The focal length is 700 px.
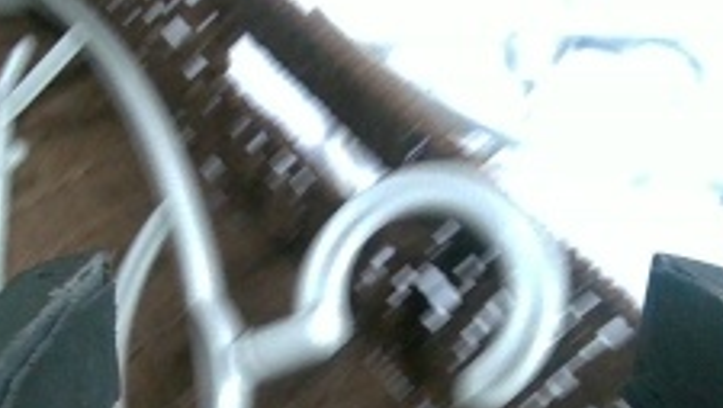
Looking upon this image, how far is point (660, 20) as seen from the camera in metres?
0.460

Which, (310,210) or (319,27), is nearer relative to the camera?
(319,27)

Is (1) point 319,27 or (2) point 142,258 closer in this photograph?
(1) point 319,27

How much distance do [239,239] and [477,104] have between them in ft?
0.508

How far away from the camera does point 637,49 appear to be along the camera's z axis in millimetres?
436

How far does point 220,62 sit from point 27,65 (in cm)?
11.6

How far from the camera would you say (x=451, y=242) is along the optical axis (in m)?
0.213

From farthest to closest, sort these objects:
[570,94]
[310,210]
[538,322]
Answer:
[570,94]
[310,210]
[538,322]

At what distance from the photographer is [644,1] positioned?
46.9cm

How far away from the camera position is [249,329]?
27.3 centimetres

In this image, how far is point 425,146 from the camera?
20.5cm

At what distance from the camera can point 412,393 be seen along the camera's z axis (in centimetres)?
26.7

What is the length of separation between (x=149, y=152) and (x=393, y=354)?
0.135 m

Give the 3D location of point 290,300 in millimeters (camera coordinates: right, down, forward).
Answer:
(-29, 40, 283)

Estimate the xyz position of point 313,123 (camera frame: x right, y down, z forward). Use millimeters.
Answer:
(-17, -27, 237)

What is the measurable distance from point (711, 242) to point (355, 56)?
23.5 centimetres

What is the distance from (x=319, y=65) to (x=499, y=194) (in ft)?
0.246

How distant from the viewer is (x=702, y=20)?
470 mm

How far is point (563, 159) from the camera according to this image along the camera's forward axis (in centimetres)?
36.8

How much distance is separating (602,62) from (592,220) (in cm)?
12.0

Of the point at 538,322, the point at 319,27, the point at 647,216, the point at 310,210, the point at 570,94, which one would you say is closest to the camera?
the point at 538,322

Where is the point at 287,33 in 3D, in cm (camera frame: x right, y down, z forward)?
(-2.4, -5.4, 22.4)

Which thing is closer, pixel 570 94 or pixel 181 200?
pixel 181 200
